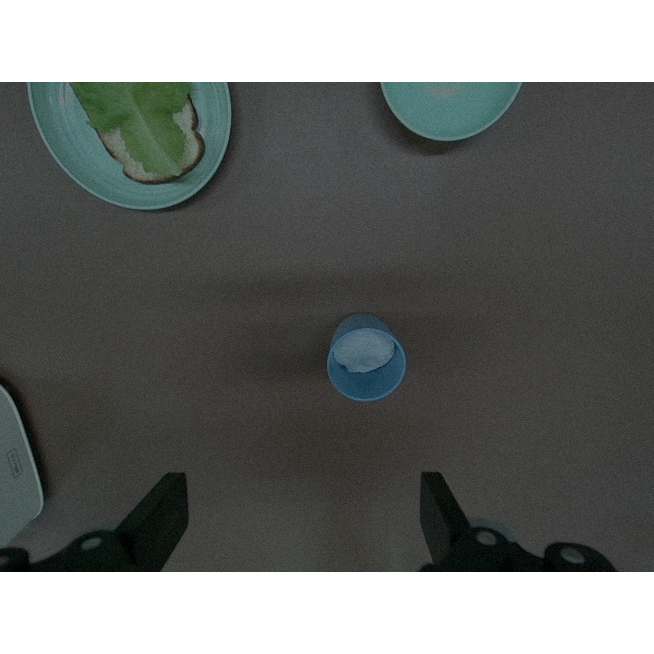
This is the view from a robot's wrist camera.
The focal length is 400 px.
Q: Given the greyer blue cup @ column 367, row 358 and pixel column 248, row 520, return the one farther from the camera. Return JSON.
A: {"result": "pixel column 248, row 520"}
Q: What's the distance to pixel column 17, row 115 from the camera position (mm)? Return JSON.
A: {"result_mm": 418}
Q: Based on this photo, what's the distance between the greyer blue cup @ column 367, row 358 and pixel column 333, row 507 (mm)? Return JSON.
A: {"result_mm": 259}
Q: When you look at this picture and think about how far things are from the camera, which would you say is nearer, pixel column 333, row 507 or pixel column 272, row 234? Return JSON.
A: {"result": "pixel column 272, row 234"}
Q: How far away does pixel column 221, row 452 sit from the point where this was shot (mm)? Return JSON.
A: {"result_mm": 544}
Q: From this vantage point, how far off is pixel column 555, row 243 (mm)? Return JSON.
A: {"result_mm": 458}
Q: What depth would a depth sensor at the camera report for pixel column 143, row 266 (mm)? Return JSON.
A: {"result_mm": 466}
